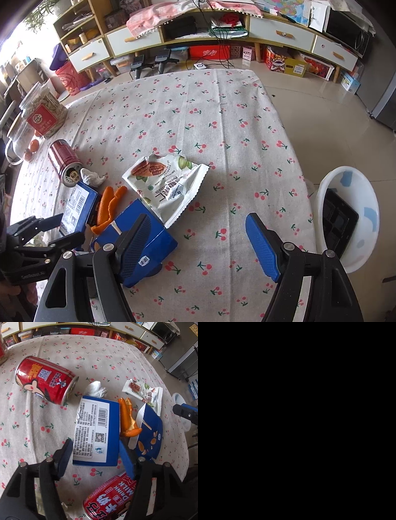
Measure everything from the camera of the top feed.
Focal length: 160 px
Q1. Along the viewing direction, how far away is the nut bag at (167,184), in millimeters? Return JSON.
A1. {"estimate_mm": 179}

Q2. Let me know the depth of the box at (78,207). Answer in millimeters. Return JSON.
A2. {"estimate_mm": 161}

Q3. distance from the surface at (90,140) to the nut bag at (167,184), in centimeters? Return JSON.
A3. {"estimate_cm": 19.7}

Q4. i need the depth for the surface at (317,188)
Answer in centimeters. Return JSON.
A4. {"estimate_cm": 46.3}

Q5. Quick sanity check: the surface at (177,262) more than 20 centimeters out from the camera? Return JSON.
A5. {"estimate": false}

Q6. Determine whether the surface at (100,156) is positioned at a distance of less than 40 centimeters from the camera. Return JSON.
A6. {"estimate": true}

